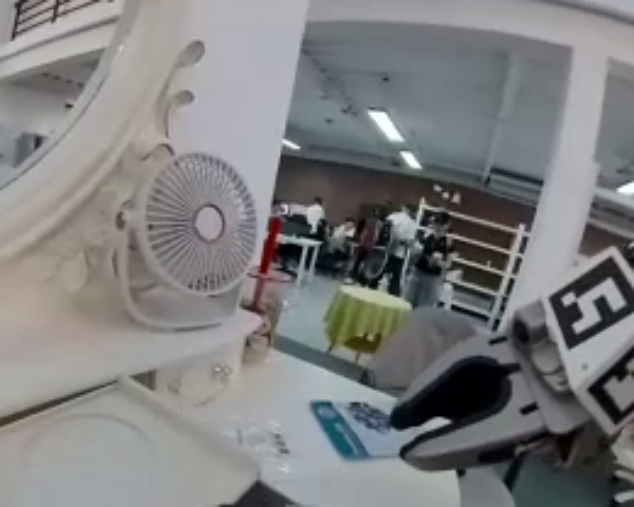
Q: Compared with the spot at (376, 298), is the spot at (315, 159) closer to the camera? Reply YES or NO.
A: NO
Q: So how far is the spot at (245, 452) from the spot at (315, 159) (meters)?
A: 5.0 m
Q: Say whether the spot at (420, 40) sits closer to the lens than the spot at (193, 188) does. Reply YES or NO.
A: NO
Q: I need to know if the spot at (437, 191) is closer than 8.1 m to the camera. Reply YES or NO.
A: YES
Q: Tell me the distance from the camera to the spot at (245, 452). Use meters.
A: 0.2 m
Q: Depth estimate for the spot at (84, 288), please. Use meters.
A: 0.3 m
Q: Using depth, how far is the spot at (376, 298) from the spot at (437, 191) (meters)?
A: 2.3 m
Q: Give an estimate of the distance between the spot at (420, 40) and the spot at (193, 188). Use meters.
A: 2.9 m
